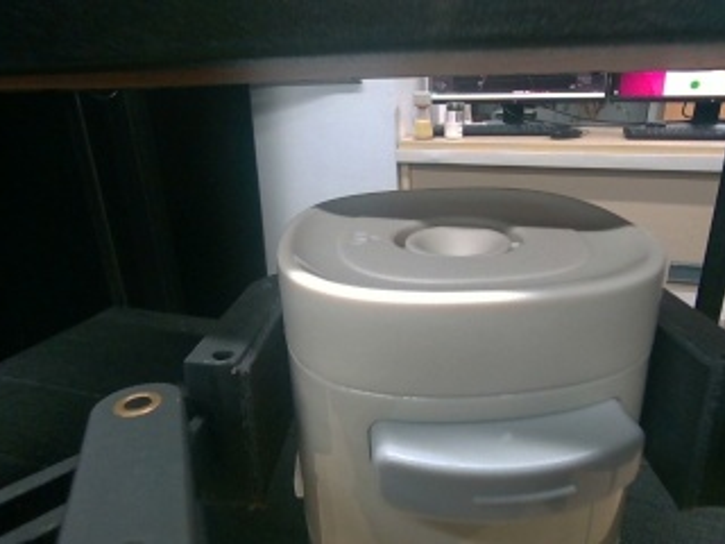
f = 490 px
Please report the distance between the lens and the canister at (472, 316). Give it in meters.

Somewhere near 0.061 m.

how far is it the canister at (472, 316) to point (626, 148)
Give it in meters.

Around 1.498 m.

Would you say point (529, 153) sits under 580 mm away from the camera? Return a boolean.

False

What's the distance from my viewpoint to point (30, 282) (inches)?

Roughly 59.0 in.

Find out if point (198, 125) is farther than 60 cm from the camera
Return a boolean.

True

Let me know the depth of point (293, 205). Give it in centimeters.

176.0 cm.

